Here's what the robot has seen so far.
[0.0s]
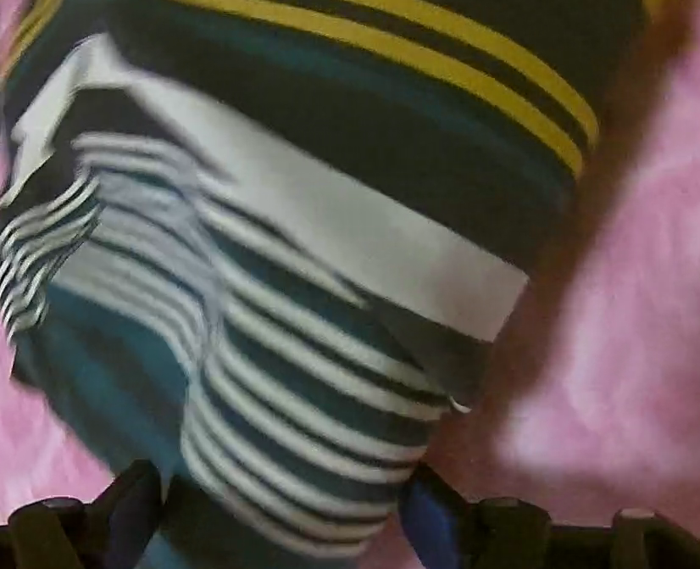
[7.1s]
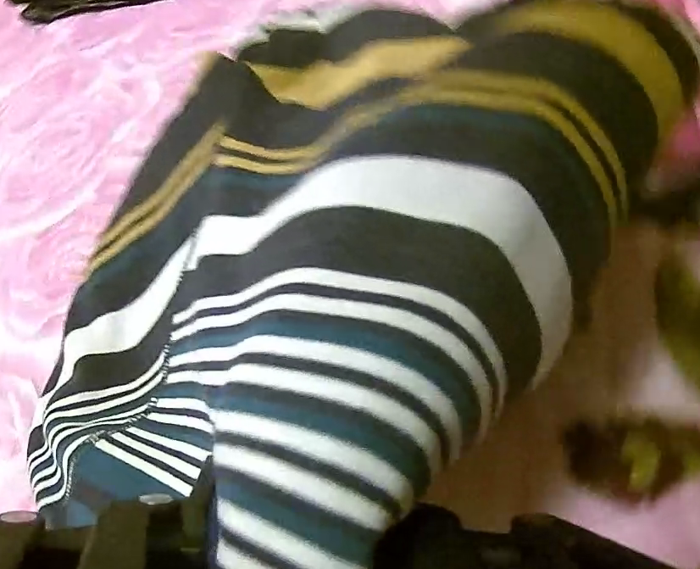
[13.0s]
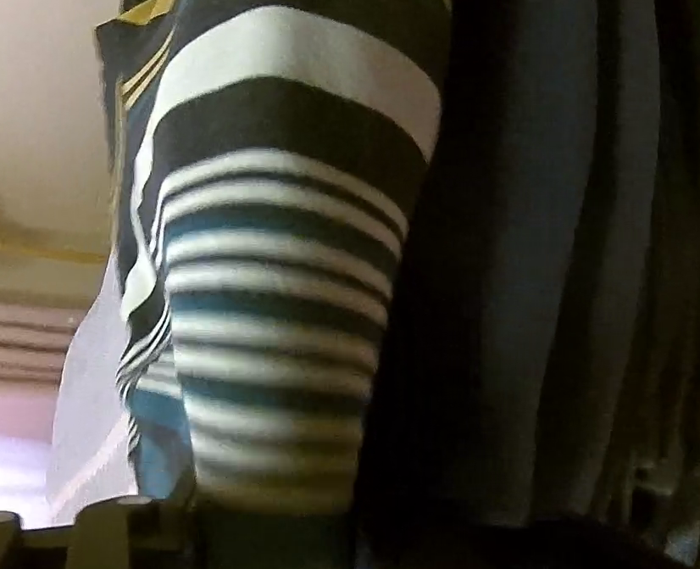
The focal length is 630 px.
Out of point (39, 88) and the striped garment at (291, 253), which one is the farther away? point (39, 88)
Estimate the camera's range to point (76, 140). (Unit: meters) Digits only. 1.560
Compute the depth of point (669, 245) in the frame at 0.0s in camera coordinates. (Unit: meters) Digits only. 0.157
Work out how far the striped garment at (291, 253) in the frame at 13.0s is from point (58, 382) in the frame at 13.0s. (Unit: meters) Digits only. 1.649
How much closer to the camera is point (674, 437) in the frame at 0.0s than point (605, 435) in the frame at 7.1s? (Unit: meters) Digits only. 0.104
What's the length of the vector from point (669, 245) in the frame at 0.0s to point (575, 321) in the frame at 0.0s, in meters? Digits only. 0.035
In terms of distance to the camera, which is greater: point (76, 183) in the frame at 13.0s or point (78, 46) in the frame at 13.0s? point (76, 183) in the frame at 13.0s
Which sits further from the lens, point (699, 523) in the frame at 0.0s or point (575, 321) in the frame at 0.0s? point (575, 321) in the frame at 0.0s
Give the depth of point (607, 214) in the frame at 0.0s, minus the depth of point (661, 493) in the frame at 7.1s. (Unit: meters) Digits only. -0.062
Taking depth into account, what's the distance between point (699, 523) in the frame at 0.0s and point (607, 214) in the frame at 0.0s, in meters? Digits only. 0.088
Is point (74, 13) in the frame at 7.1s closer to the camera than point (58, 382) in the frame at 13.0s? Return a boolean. True
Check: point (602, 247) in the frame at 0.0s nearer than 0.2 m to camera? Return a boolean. True
